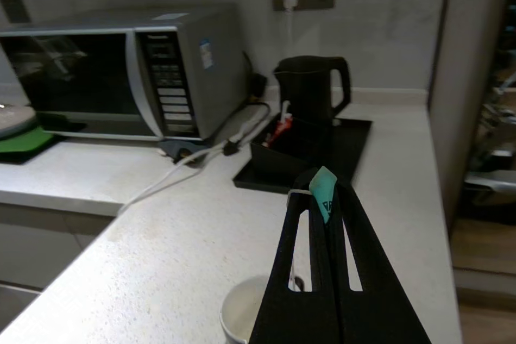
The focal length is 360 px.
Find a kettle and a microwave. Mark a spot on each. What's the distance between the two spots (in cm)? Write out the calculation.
Kettle: pixel (303, 71), depth ≈ 77.5 cm
Microwave: pixel (132, 74), depth ≈ 77.1 cm
Offset across the image ≈ 37.5 cm
Depth offset = 77.5 - 77.1 = 0.4 cm
Distance = √(offset across the image² + depth offset²) = √(37.5² + 0.4²) = 37.5 cm
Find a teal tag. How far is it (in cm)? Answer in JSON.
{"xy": [323, 182], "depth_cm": 10.5}
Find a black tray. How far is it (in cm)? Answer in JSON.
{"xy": [340, 156], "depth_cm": 80.7}
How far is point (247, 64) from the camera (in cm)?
107.9
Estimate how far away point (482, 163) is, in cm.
196.6
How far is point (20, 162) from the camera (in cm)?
89.7
